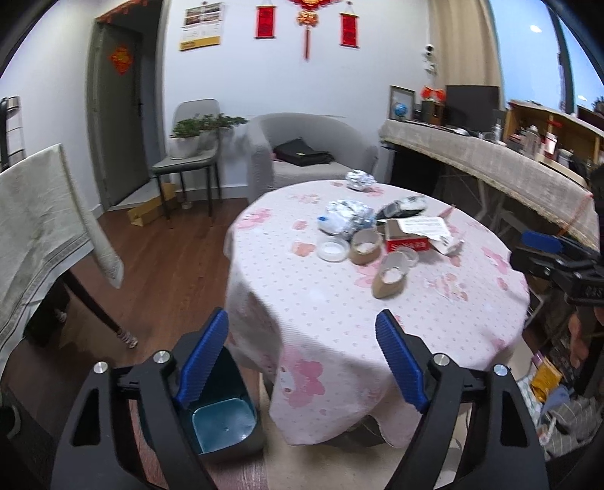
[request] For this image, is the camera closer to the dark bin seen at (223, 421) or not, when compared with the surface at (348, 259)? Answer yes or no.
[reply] No
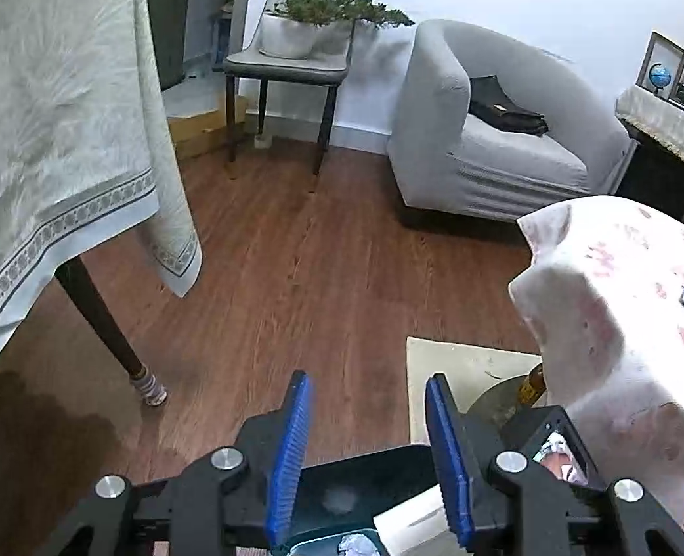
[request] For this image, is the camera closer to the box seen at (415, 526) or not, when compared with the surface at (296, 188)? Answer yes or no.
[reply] Yes
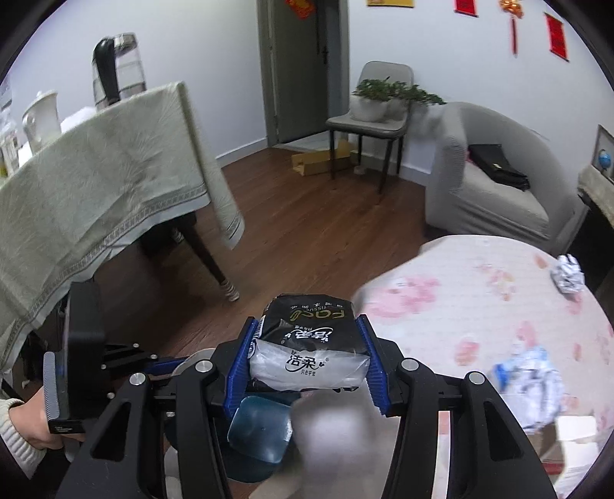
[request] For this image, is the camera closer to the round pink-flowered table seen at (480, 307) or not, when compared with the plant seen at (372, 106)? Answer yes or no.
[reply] Yes
